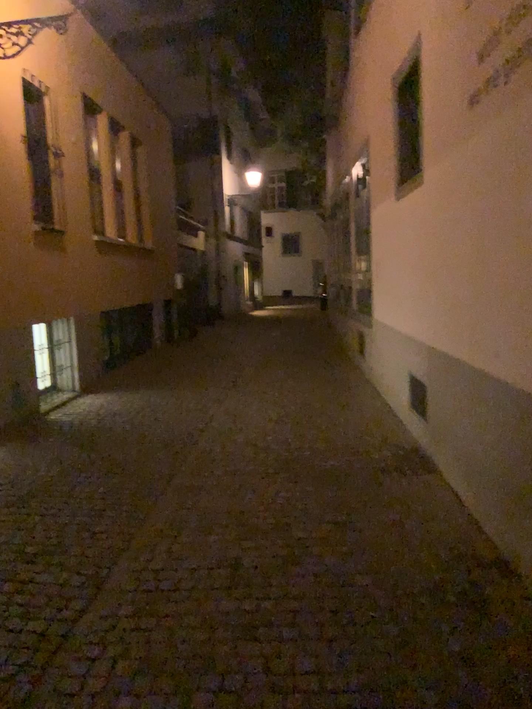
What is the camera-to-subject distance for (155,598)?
285 centimetres

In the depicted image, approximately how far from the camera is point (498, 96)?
2896 mm

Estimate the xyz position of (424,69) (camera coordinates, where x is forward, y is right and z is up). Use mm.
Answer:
(4344, 1179, 2056)

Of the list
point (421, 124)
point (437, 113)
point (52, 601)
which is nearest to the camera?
point (52, 601)

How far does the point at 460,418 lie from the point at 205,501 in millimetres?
1817

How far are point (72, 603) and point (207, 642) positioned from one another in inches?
30.5

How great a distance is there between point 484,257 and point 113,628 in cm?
263

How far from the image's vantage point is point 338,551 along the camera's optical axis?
318 centimetres

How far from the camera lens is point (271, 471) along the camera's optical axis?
4.61 metres

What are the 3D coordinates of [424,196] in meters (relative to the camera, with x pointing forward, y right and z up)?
(4.47, 1.21, 1.14)

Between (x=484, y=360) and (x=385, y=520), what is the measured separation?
3.67ft

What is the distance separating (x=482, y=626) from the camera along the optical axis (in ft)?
8.00

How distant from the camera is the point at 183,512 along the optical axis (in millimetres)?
3875

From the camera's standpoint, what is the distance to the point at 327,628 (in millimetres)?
2510

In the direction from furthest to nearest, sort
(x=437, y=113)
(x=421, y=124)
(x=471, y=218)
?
(x=421, y=124) > (x=437, y=113) > (x=471, y=218)

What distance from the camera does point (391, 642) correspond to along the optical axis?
238cm

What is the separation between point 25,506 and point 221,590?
1.82 meters

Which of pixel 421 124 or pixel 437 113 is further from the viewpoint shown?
pixel 421 124

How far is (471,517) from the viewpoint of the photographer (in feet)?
11.5

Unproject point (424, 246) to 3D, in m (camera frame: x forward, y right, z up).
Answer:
(4.62, 1.25, 0.79)

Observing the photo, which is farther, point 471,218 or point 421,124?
point 421,124

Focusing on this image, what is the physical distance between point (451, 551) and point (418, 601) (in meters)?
0.53

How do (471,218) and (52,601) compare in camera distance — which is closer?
(52,601)
